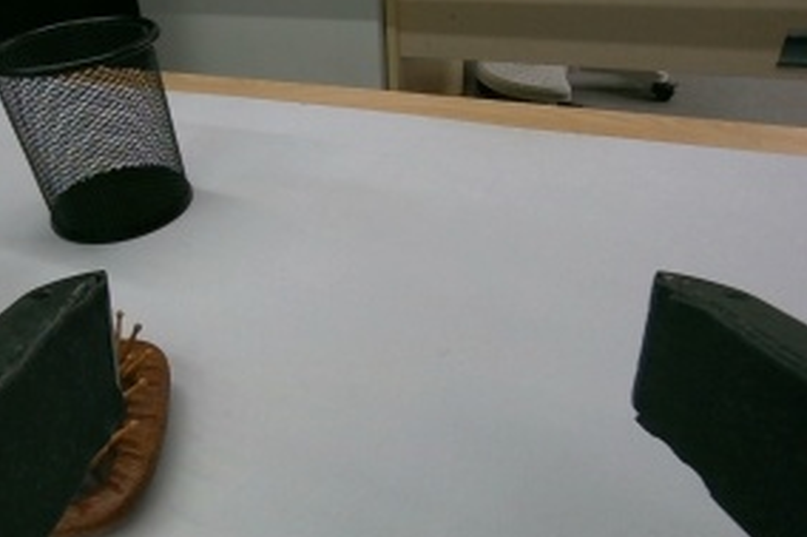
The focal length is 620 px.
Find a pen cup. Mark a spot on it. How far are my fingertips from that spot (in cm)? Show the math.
Where the fingertips would meet: at (367, 296), depth ≈ 11.2 cm
Pen cup: at (75, 75), depth ≈ 28.4 cm
Forward = object depth - fingertip depth = 28.4 - 11.2 = 17.2 cm
Right of the fingertips ≈ -12.1 cm
Down from the fingertips ≈ -9.2 cm
Total distance = √(forward² + right² + down²) = √(17.2² + (-12.1)² + (-9.2)²) = 23.0 cm
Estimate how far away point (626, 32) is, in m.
1.279
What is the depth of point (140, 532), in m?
0.189
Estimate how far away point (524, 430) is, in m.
0.206
